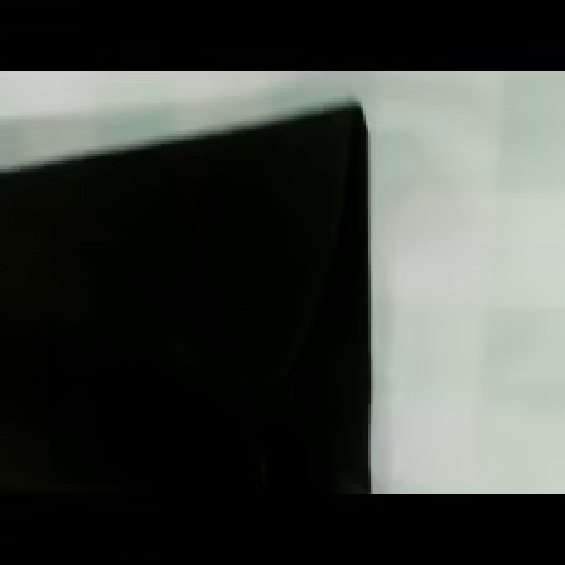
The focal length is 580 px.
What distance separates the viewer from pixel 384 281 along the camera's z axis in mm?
216

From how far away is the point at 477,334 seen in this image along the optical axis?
0.210m

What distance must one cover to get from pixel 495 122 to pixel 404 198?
0.036 meters

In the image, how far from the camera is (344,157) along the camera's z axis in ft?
0.670

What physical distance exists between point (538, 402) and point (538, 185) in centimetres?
7.9

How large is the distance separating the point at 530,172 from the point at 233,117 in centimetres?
10.4

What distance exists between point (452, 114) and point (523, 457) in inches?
5.10

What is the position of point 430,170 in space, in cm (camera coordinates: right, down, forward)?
(6.3, -4.9, 19.7)

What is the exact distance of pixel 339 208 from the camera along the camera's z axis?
0.209 m

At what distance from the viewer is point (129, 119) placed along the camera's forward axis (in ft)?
0.749

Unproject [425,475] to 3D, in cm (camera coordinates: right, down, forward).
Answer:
(7.3, 6.6, 23.5)

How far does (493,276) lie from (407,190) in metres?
0.042

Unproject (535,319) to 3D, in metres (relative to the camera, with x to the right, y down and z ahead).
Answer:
(0.101, 0.002, 0.201)

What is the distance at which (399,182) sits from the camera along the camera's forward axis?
202mm

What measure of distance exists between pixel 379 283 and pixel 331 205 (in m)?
0.035

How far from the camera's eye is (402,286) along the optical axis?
21.5 cm

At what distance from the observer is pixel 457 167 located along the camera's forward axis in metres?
0.194

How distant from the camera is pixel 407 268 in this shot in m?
0.212
